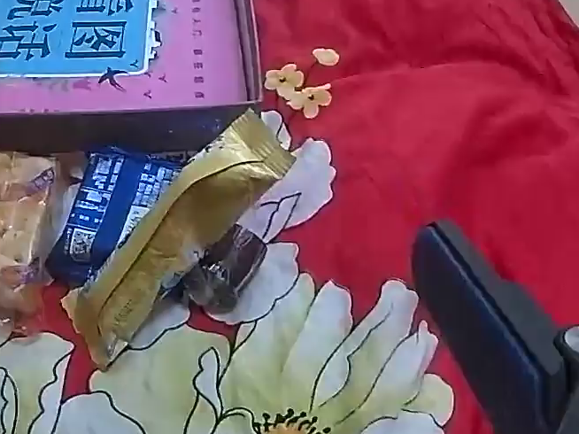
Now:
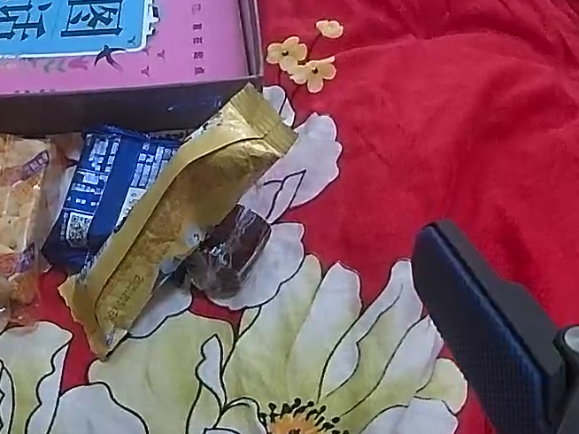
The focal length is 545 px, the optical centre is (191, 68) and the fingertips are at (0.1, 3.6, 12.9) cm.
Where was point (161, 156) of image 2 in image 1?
[163, 177]
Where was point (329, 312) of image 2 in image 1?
[322, 327]
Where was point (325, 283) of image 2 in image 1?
[318, 300]
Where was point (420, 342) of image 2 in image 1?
[409, 357]
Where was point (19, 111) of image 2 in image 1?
[25, 129]
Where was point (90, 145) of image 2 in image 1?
[94, 164]
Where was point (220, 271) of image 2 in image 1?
[218, 287]
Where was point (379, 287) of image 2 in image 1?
[370, 305]
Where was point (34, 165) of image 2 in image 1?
[40, 182]
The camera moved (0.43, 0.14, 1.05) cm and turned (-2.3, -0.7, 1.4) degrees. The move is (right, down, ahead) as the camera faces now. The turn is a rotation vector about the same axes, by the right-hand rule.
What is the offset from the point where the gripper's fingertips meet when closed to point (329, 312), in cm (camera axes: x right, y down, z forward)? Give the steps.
In image 1: (322, 327)
Lens distortion: too large to triangulate
Depth by eye ≈ 19.0 cm
Right of the camera ≈ 5.3 cm
Down from the camera ≈ 9.4 cm
Offset = (right, down, depth) - fingertips = (5.3, 9.4, 19.0) - (0.1, 3.6, 12.9) = (5.2, 5.8, 6.1) cm
If I closed now, would that point be between the fingertips? no
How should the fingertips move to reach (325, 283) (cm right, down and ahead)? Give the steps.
In image 1: (318, 300)
Lens distortion: too large to triangulate
Depth by eye ≈ 19.8 cm
Right of the camera ≈ 5.3 cm
Down from the camera ≈ 8.5 cm
Offset = (right, down, depth) - fingertips = (5.3, 8.5, 19.8) - (0.1, 3.6, 12.9) = (5.2, 4.9, 6.9) cm
If I closed now, would that point be between the fingertips? no
